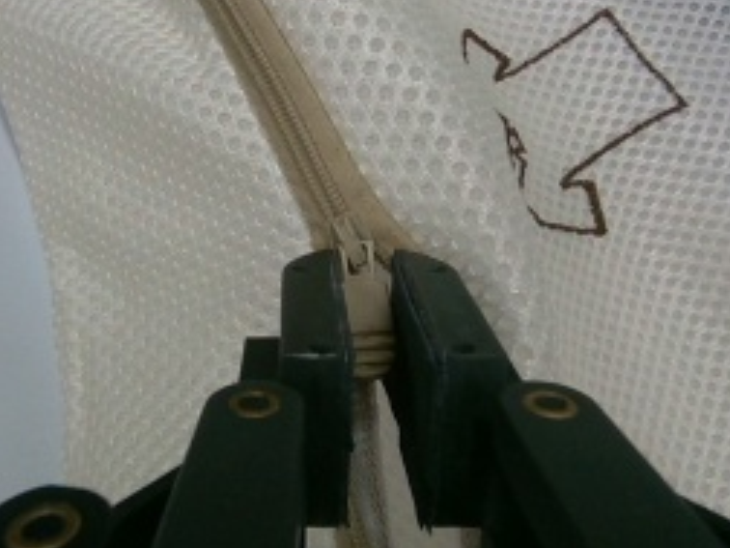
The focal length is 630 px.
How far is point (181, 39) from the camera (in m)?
0.121
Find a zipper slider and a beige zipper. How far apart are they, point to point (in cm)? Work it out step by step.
Zipper slider: pixel (366, 279), depth ≈ 9.4 cm
Beige zipper: pixel (349, 221), depth ≈ 9.9 cm
Gap in the image plane ≈ 0.9 cm
Depth gap = 9.9 - 9.4 = 0.5 cm
Total distance = √(gap in the image plane² + depth gap²) = √(0.9² + 0.5²) = 1.0 cm
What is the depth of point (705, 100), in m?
0.162
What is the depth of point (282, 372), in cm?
7.2
